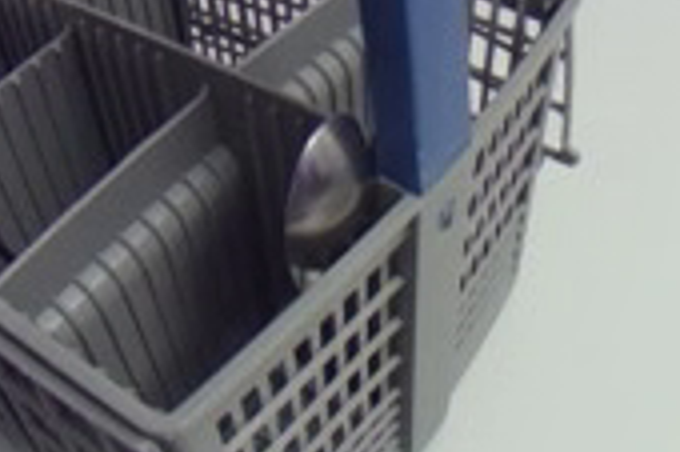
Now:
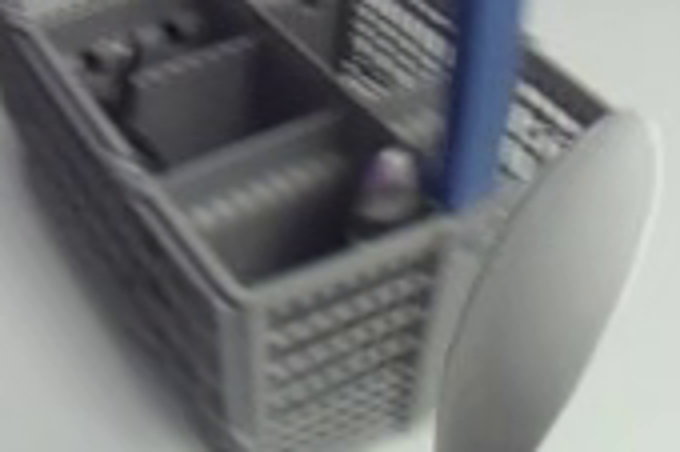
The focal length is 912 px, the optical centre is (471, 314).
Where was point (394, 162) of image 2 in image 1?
[311, 146]
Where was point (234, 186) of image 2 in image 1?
[101, 244]
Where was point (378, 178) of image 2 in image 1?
[300, 176]
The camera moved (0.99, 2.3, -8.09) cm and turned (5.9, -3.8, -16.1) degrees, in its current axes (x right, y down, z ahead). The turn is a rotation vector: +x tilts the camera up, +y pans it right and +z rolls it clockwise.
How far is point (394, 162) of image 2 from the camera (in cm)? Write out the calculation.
Match in image 1: (311, 146)
Lens distortion: small
Corrected for the turn = (311, 146) rotated by (-5.9, 3.8, 16.1) degrees = (412, 213)
Parallax in y = 213 - 162 = 51 px
Pixels from centre = 213 - 314 = -101 px
Depth = (focal length × move down - pixels from centre × move ahead) / parallax = (912 × 2.3 - (-101) × (-8.09)) / 51 = (2097.6 - 817.09) / 51 = 1280.51 / 51 = 25.1 cm
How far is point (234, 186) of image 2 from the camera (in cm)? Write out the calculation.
Match in image 1: (101, 244)
Lens distortion: too large to triangulate
Depth ≈ 27.3 cm
